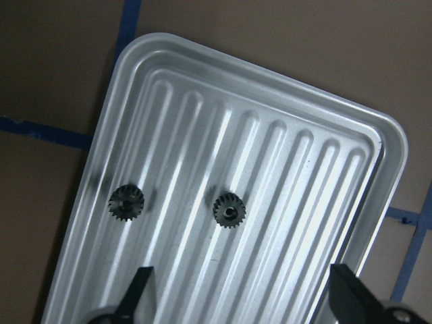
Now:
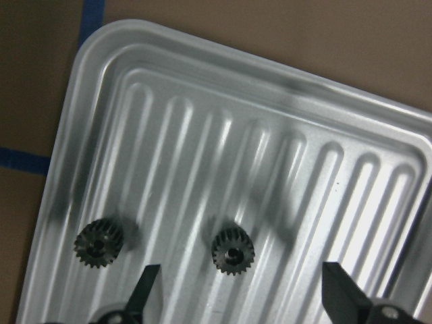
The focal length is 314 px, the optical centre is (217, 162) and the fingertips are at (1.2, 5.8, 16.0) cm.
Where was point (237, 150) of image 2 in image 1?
[235, 134]
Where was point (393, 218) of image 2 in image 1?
[348, 188]
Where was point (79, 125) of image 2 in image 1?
[115, 111]
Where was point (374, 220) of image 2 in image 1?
[335, 189]
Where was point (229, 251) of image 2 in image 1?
[226, 210]
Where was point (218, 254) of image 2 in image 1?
[218, 212]
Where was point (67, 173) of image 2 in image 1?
[104, 148]
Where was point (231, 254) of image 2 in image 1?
[227, 212]
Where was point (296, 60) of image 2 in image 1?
[282, 68]
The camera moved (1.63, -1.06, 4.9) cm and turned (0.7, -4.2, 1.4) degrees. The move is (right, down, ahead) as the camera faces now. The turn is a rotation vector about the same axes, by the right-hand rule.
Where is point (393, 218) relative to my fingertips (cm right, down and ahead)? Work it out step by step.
Match in image 1: (348, 188)
Lens distortion: small
Without the rotation = (348, 188) rotated by (-0.7, 4.2, -1.4) degrees = (377, 189)
Parallax in y = 189 - 218 = -29 px
Pixels from centre = 189 - 162 = 27 px
Depth = (focal length × move down - pixels from centre × move ahead) / parallax = (314 × (-1.06) - 27 × 4.9) / (-29) = (-332.84 - 132.3) / (-29) = -465.14 / (-29) = 16.0 cm
Right of the camera = (x - centre x) × depth / focal length = (393 - 217) × 16.0 / 314 = 9.0 cm
Down from the camera = (y - centre y) × depth / focal length = (218 - 162) × 16.0 / 314 = 2.9 cm
From the fingertips = (right, down, depth) - fingertips = (9.0, 2.9, 16.0) - (1.2, 5.8, 16.0) = (7.8, -2.9, 0.0) cm
Between the fingers? no
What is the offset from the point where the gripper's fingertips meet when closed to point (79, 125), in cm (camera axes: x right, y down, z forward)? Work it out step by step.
Match in image 1: (115, 111)
Lens distortion: small
Without the rotation = (115, 111) rotated by (-0.7, 4.2, -1.4) degrees = (139, 118)
Parallax in x = 139 - 79 = 60 px
Pixels from centre = 139 - 217 = -78 px
Depth = (focal length × move right - pixels from centre × move ahead) / parallax = (314 × 1.63 - (-78) × 4.9) / 60 = (511.82 - (-382.2)) / 60 = 894.02 / 60 = 14.9 cm
Right of the camera = (x - centre x) × depth / focal length = (79 - 217) × 14.9 / 314 = -6.5 cm
Down from the camera = (y - centre y) × depth / focal length = (125 - 162) × 14.9 / 314 = -1.8 cm
From the fingertips = (right, down, depth) - fingertips = (-6.5, -1.8, 14.9) - (1.2, 5.8, 16.0) = (-7.7, -7.6, -1.1) cm
Between the fingers? no
